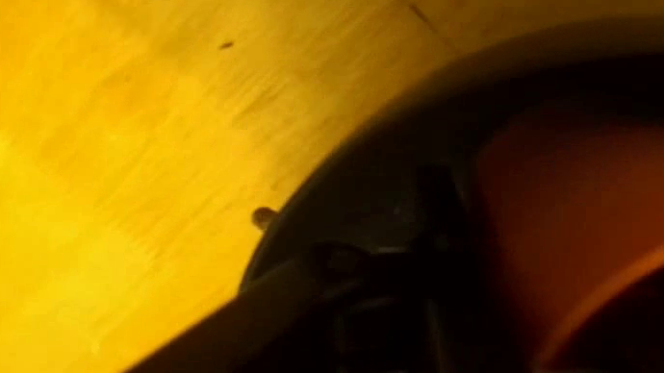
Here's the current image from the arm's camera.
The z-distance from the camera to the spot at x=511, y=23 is 0.173 m.
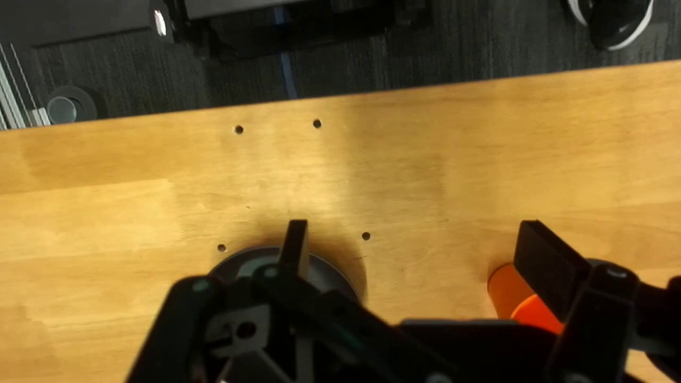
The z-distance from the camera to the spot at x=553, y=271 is 0.134 m.
